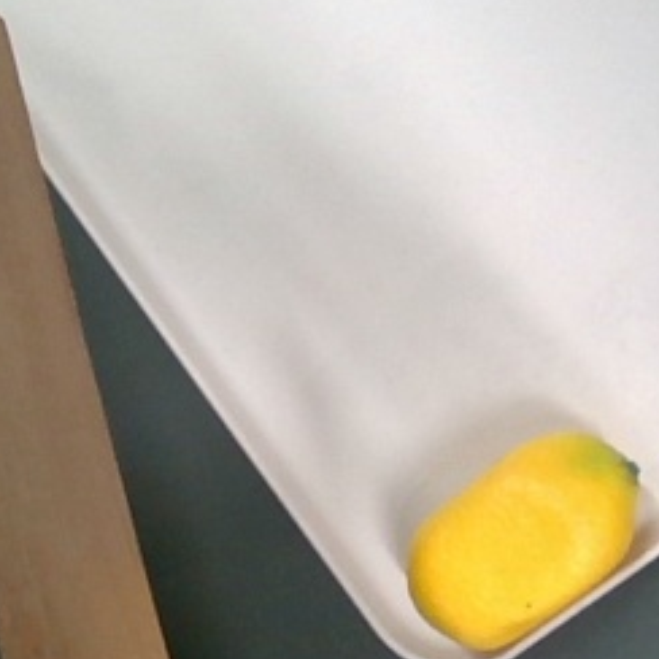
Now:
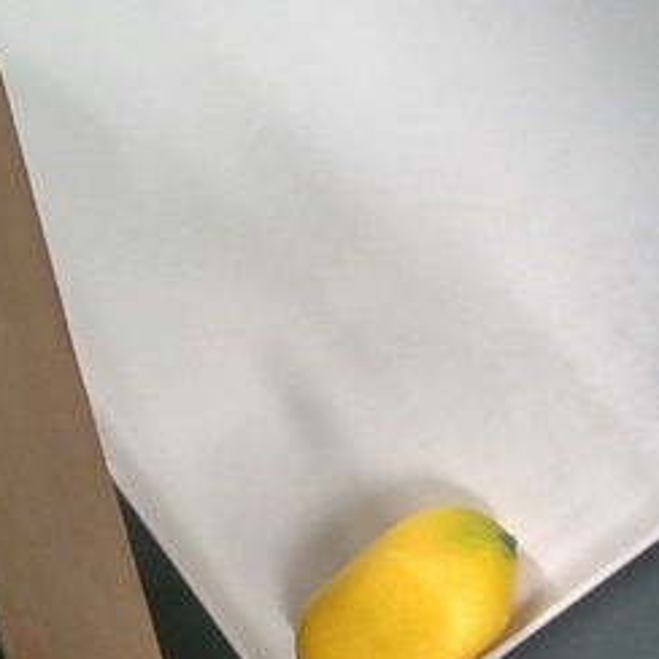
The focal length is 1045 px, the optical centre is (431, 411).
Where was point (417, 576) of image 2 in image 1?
[540, 500]
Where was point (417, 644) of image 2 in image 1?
[539, 568]
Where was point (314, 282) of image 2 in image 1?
[424, 203]
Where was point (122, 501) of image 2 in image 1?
[219, 426]
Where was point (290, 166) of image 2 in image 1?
[400, 82]
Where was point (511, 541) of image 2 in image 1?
[633, 467]
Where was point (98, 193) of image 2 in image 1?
[197, 109]
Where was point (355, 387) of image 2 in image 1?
[465, 312]
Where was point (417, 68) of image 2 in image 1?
out of view
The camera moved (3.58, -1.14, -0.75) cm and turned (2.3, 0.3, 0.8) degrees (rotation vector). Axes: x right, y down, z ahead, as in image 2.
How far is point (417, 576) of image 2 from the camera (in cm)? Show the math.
Same point in image 1: (540, 500)
Lens distortion: small
Without the rotation = (540, 500) rotated by (-2.3, -0.3, -0.8) degrees = (536, 541)
Disparity in x = 536 - 417 = 119 px
Pixels from centre = 536 - 431 = 105 px
Depth = (focal length × move right - pixels from centre × move ahead) / disparity = (1045 × 3.58 - 105 × (-0.75)) / 119 = (3741.1 - (-78.75)) / 119 = 3819.85 / 119 = 32.1 cm
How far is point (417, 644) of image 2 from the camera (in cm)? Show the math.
Same point in image 1: (539, 568)
Lens distortion: small
Without the rotation = (539, 568) rotated by (-2.3, -0.3, -0.8) degrees = (537, 610)
Disparity in x = 537 - 417 = 120 px
Pixels from centre = 537 - 431 = 106 px
Depth = (focal length × move right - pixels from centre × move ahead) / disparity = (1045 × 3.58 - 106 × (-0.75)) / 120 = (3741.1 - (-79.5)) / 120 = 3820.6 / 120 = 31.8 cm
